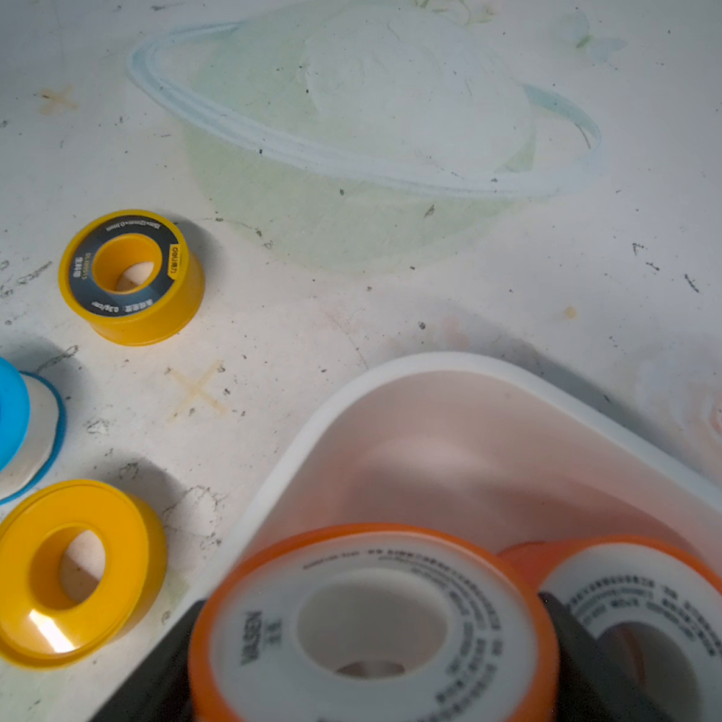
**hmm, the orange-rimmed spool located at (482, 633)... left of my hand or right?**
right

